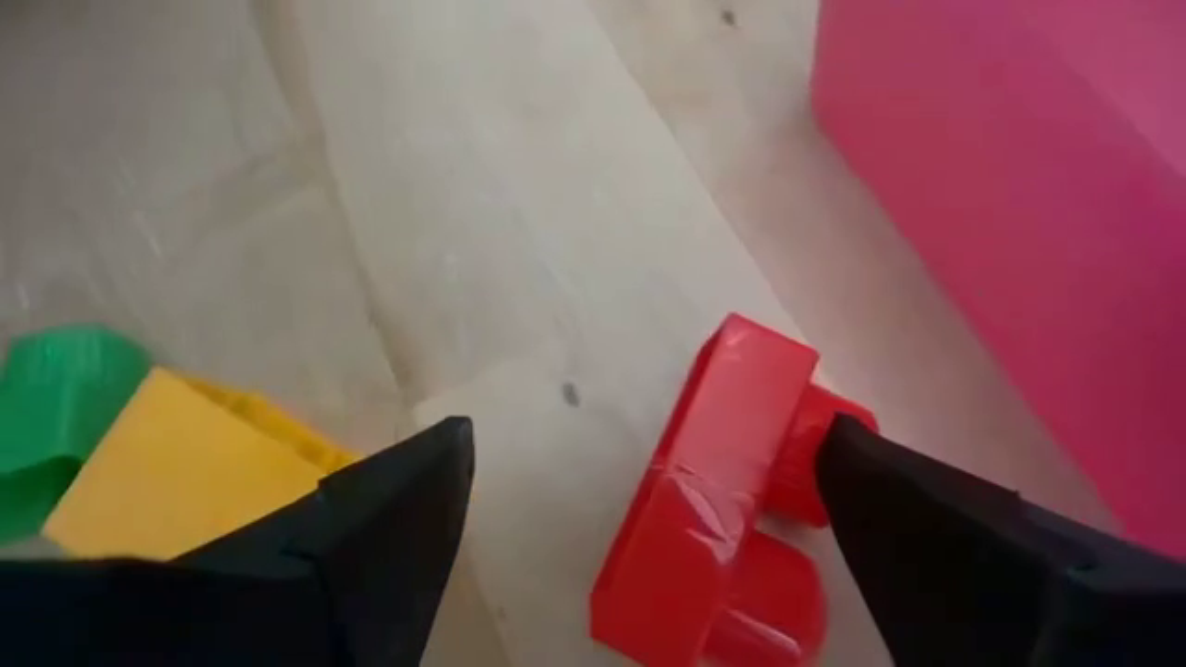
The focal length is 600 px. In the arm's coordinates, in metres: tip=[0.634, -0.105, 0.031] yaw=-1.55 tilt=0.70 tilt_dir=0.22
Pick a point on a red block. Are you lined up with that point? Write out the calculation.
Red block: pixel (731, 491)
Spot straight below the gripper: (652, 438)
Offset right in the image ≈ 0.013 m
Offset up in the image ≈ -0.010 m
Image right, in the arm's axes = (cos(yaw), sin(yaw)) = (cos(-1.55), sin(-1.55)) = (0.021, -1.000)
Image up, in the arm's axes = (-sin(yaw), cos(yaw)) = (1.000, 0.021)
Move = offset right * image right + offset up * image up = 0.013 * (0.021, -1.000) + (-0.010) * (1.000, 0.021) = (-0.010, -0.013) m
Target = tip + move = (0.634, -0.105) + (-0.010, -0.013) = (0.624, -0.118) m
Distance to move = sqrt((-0.010)^2 + (-0.013)^2) = 0.016 m
Lined up (within 0.02 m)? 0.016 < 0.02, so yes
